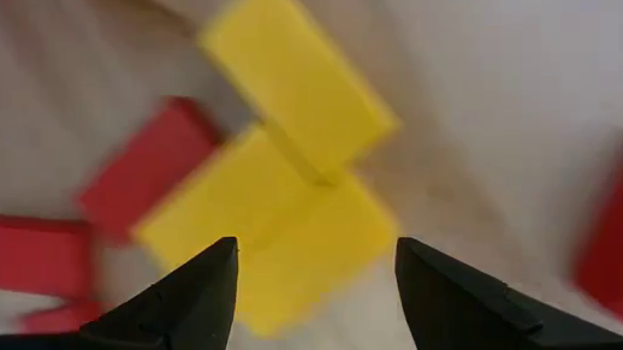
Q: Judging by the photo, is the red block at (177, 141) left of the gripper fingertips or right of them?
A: left
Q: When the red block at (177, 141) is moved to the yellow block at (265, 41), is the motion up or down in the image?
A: up
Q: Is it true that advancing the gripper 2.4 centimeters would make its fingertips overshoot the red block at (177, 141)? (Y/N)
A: N
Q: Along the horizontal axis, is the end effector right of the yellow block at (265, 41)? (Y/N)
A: Y
